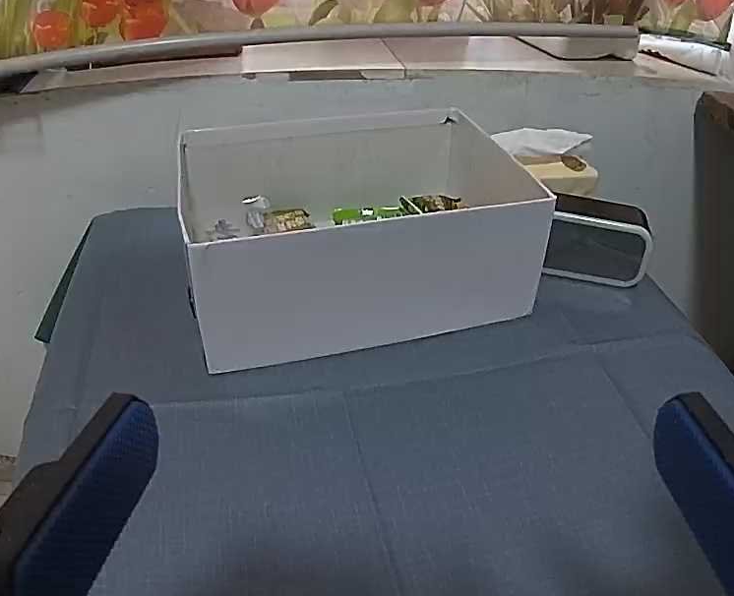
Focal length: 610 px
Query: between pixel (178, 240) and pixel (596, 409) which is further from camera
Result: pixel (178, 240)
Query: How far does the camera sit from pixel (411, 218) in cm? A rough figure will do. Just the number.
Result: 43
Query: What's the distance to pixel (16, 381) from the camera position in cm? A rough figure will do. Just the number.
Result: 86
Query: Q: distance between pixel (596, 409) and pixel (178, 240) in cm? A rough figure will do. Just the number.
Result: 43
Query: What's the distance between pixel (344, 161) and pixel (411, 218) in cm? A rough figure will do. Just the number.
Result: 21
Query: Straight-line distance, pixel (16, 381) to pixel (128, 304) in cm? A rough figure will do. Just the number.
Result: 51
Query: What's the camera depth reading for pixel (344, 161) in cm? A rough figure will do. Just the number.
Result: 61
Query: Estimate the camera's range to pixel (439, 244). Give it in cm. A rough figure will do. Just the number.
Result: 45
